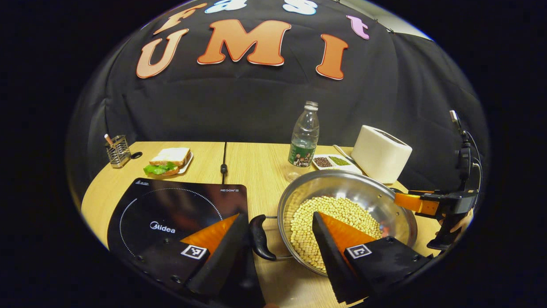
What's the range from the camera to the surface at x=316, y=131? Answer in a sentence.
The surface at x=316, y=131 has a depth from the camera of 0.304 m.

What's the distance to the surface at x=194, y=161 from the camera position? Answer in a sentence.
The distance between the lens and the surface at x=194, y=161 is 0.402 m.

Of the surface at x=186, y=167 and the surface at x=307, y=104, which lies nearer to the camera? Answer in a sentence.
Comparing the surface at x=186, y=167 and the surface at x=307, y=104, the smaller distance from the camera belongs to the surface at x=307, y=104.

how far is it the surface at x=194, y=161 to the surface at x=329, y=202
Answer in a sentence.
Between the surface at x=194, y=161 and the surface at x=329, y=202, the distance is 0.409 m.

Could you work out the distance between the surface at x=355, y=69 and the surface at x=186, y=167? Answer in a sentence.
From the surface at x=355, y=69 to the surface at x=186, y=167 it is 0.863 m.

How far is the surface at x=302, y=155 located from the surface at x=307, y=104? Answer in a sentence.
A straight line from the surface at x=302, y=155 to the surface at x=307, y=104 would be 0.134 m long.

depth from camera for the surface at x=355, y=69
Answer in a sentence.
The camera is separated from the surface at x=355, y=69 by 0.490 m.

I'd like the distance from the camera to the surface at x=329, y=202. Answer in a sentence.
The surface at x=329, y=202 has a depth from the camera of 0.282 m.

